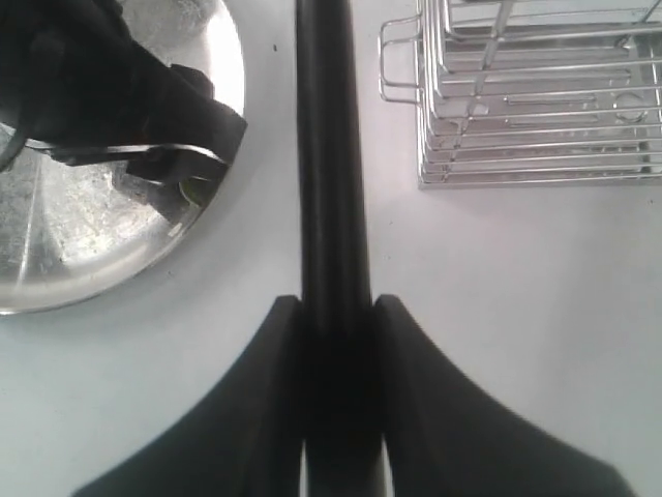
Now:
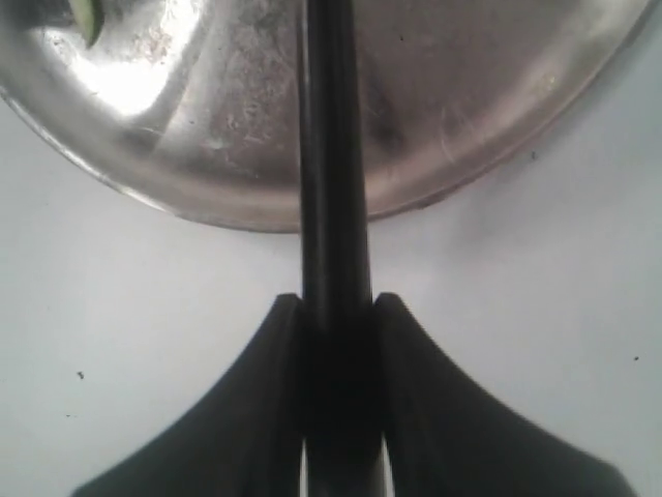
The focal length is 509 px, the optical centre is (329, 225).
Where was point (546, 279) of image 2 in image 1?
[174, 353]
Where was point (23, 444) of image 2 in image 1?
out of view
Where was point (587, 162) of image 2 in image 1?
[199, 283]
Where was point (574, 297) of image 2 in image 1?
[189, 364]
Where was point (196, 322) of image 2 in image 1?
out of view
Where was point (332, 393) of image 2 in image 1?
moved
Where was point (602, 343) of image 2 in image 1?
[203, 393]
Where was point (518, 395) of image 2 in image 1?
[152, 433]
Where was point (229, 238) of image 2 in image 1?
out of view
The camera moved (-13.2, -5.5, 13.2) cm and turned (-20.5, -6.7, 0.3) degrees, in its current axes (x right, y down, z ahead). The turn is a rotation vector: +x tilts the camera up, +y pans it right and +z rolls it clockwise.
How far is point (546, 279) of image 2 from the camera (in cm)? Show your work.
Same point in image 1: (174, 353)
Lens distortion: small
Corrected for the turn = (174, 353) rotated by (20.5, 6.7, -0.3) degrees = (241, 168)
Shift in x = 241 - 546 = -305 px
Pixels from centre = 241 - 329 = -88 px
Depth = (focal length * move right - pixels from centre * move ahead) / shift = (509 * (-13.2) - (-88) * 13.2) / (-305) = (-6718.8 - (-1161.6)) / (-305) = -5557.2 / (-305) = 18.2 cm
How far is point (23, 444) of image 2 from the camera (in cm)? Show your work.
Same point in image 1: out of view, so can't triangulate
Depth ~ 22.3 cm
